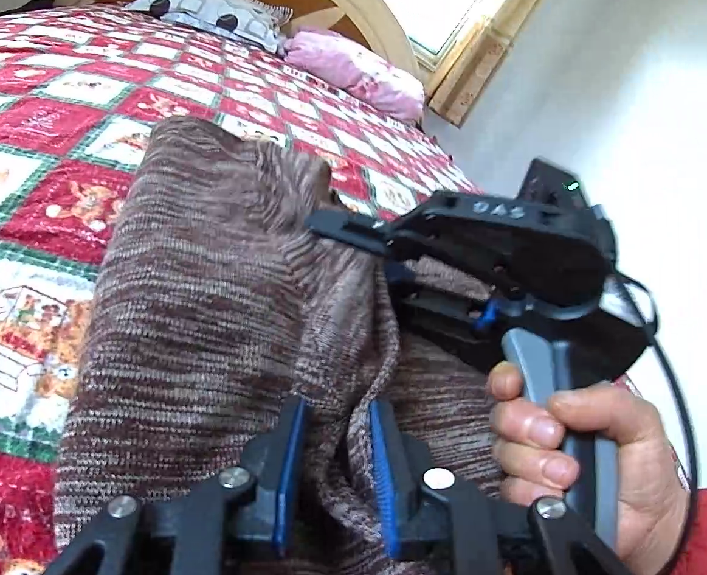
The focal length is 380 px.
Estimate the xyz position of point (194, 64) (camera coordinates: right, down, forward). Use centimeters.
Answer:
(-27.6, -40.4, 53.4)

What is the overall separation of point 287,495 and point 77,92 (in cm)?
37.2

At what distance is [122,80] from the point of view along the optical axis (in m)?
0.30

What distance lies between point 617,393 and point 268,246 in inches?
6.35

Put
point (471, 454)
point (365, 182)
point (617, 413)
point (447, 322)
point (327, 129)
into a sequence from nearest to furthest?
point (617, 413), point (471, 454), point (447, 322), point (365, 182), point (327, 129)

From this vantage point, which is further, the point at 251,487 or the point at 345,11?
the point at 345,11

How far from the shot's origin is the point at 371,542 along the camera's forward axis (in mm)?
96

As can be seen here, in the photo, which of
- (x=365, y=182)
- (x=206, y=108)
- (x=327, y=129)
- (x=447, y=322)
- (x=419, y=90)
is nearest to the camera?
(x=447, y=322)

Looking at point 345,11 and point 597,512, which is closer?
point 597,512

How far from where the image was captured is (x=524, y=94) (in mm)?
1818

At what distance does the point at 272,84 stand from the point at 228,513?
2.526ft

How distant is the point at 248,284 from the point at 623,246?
1740 millimetres

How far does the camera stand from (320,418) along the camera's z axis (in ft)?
0.37

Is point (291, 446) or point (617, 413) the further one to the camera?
point (617, 413)

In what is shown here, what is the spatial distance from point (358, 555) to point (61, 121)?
1.082ft

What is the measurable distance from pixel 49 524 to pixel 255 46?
138.7 cm

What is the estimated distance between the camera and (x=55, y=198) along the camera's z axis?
0.496 feet

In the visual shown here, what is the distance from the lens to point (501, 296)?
0.16 m

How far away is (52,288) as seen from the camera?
0.386 feet

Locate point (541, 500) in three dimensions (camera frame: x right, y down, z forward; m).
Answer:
(0.042, 0.046, 0.064)

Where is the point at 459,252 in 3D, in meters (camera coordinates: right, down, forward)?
(0.044, -0.015, 0.150)

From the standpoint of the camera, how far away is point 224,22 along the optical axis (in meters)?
1.00

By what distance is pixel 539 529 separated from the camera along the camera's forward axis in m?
0.06
